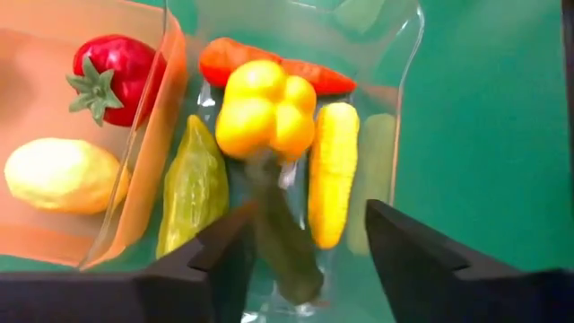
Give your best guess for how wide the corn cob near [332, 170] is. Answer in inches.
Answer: ~1.4 inches
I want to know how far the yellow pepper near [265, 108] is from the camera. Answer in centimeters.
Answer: ~18.6 centimeters
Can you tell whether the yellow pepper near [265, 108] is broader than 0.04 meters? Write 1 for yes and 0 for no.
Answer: 1
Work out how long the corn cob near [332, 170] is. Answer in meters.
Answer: ~0.121 meters
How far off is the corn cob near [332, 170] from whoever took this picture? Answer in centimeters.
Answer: ~23.2 centimeters
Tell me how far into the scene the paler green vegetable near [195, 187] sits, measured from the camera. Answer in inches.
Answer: ~8.0 inches
